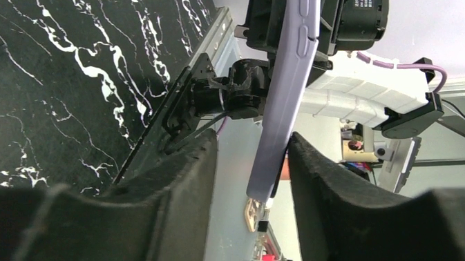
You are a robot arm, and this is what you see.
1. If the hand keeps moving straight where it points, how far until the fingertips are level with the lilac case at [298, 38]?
roughly 0.4 in
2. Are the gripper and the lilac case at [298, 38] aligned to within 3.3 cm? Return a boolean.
false
